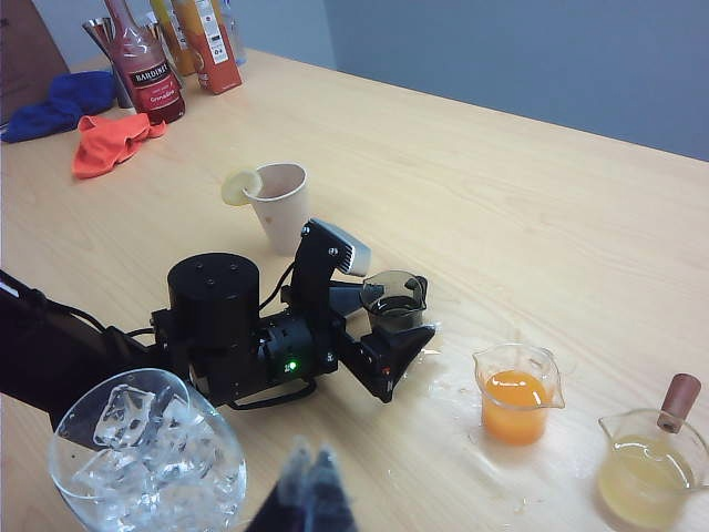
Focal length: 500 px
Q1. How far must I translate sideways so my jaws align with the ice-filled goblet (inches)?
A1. left: 3.7 inches

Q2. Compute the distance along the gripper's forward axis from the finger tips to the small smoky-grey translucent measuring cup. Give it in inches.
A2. 12.6 inches

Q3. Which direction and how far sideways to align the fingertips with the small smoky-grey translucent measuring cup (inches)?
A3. right: 1.3 inches

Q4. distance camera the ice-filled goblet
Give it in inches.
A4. 9.7 inches

